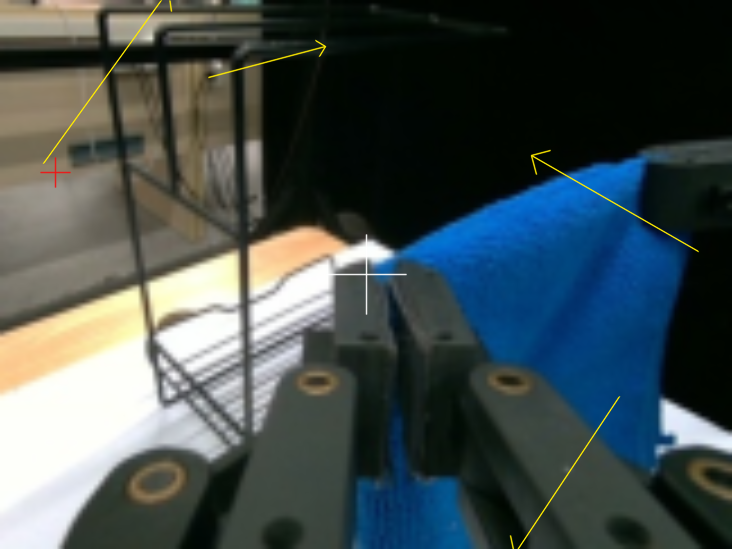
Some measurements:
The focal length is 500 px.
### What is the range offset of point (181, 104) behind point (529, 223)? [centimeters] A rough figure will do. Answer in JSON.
{"value_cm": 131}

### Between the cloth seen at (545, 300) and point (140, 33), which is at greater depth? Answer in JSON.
{"value": "point (140, 33)"}

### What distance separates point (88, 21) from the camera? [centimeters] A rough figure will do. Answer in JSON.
{"value_cm": 115}

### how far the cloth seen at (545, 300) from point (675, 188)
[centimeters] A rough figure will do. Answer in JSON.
{"value_cm": 6}

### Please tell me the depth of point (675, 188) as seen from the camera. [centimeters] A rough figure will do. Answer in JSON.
{"value_cm": 17}

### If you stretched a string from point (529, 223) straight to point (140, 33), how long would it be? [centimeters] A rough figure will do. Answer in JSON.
{"value_cm": 144}

